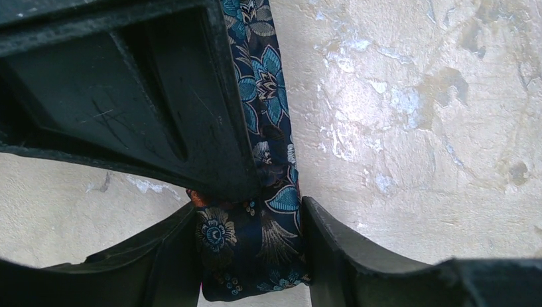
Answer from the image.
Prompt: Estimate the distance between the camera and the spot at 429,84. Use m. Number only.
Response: 0.163

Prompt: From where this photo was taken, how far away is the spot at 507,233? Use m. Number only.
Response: 0.167

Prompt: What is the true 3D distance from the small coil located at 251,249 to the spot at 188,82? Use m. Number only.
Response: 0.071

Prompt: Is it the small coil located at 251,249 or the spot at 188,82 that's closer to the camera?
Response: spot at 188,82

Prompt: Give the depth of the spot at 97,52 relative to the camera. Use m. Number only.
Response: 0.071

